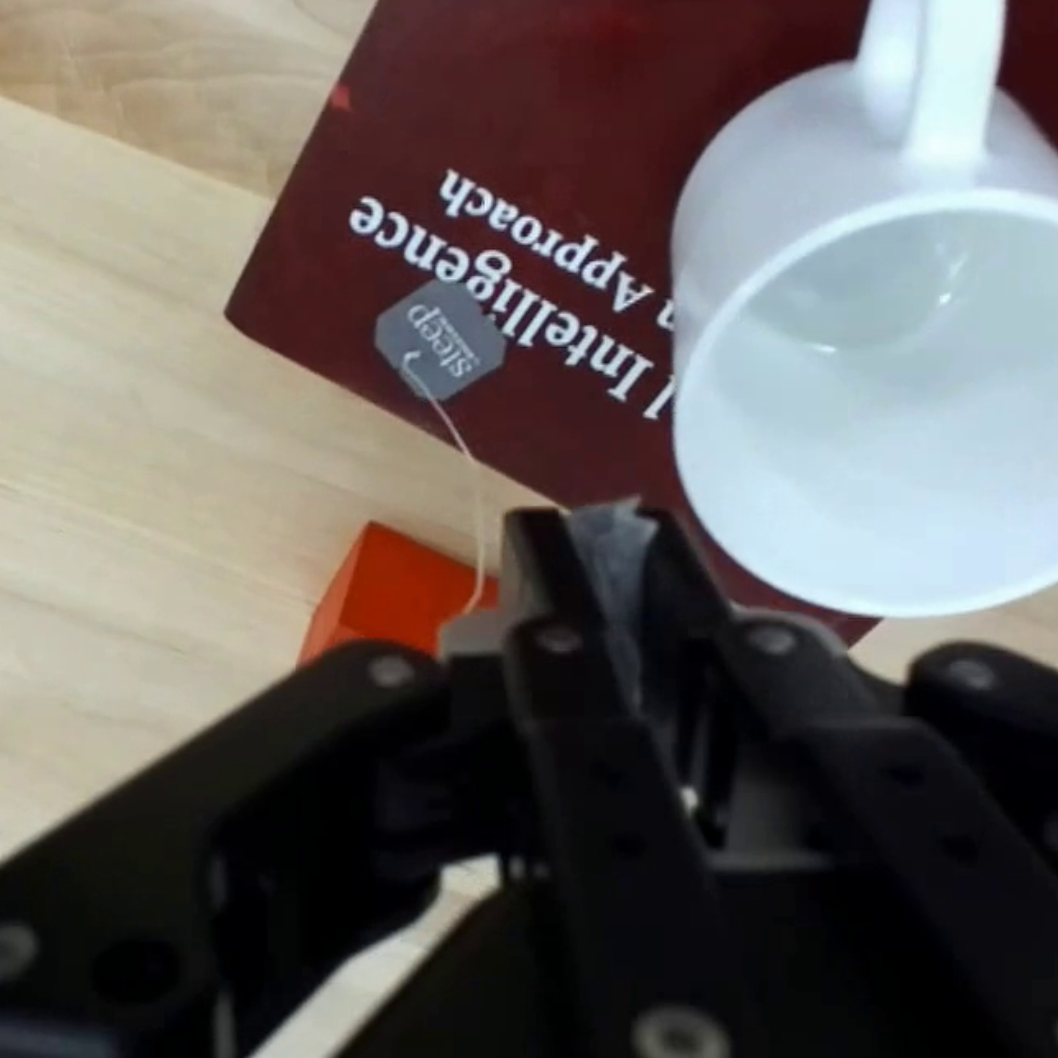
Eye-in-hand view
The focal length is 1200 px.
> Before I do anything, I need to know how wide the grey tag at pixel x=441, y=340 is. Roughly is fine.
around 0.03 m
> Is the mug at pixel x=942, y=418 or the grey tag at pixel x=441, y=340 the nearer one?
the mug
